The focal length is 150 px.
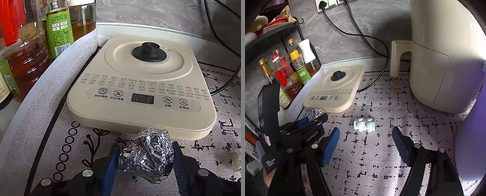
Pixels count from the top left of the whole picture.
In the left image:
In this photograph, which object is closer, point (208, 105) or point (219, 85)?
point (208, 105)

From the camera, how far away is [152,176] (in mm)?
94

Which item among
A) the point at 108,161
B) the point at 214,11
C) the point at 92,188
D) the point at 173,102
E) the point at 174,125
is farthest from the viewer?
the point at 214,11

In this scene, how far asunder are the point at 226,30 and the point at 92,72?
0.299 m

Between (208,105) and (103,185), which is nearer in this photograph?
(103,185)

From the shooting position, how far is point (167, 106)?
0.471 ft

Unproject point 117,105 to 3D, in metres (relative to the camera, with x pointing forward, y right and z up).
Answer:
(0.147, -0.003, -0.007)

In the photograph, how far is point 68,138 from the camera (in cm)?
15.0

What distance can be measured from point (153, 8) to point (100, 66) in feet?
0.591

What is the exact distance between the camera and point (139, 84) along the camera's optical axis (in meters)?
0.171

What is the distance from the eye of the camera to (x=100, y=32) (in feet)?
0.994

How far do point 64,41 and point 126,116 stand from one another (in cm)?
16.9

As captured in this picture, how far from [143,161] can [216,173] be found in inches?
3.59

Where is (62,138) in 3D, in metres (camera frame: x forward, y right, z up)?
(0.150, -0.067, -0.043)

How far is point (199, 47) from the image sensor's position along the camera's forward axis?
0.890ft

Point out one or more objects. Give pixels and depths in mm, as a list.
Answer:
- foil ball (146, 156): 95 mm

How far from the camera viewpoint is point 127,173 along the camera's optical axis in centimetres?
12.2

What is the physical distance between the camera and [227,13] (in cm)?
20.9
